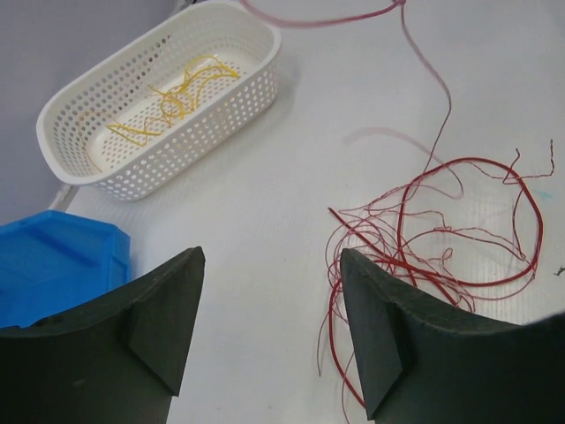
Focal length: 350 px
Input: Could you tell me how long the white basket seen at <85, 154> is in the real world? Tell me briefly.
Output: 34.6cm.
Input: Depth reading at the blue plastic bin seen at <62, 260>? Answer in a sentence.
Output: It's about 41.9cm away.
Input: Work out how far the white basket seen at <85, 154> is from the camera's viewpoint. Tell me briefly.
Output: 54.5cm from the camera.
